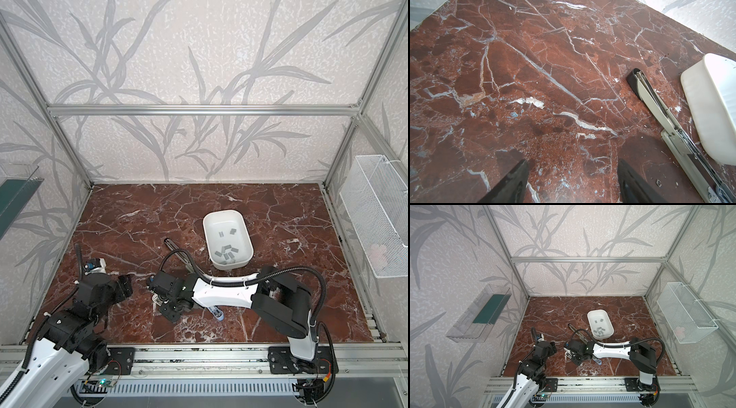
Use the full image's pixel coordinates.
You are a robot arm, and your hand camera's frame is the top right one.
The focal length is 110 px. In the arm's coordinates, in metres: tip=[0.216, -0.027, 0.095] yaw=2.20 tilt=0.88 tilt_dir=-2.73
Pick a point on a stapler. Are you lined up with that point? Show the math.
Stapler: pixel (655, 105)
Spot straight below the gripper: (555, 159)
Gap right in the picture: about 0.196 m
Gap up in the picture: about 0.090 m
Picture right, in the arm's axes = (cos(yaw), sin(yaw)) = (cos(2.20), sin(2.20)) = (-0.589, 0.808)
Picture up, in the arm's axes = (-sin(yaw), cos(yaw)) = (-0.808, -0.589)
Move = gap right * picture right + gap up * picture up = 0.196 * (-0.589, 0.808) + 0.090 * (-0.808, -0.589) = (-0.188, 0.105) m
New position = tip + move = (0.216, -0.027) + (-0.188, 0.105) = (0.028, 0.078) m
Length of the move = sqrt((-0.188)^2 + 0.105^2) = 0.215 m
Lined up (within 0.02 m)? 0.215 >= 0.02, so no
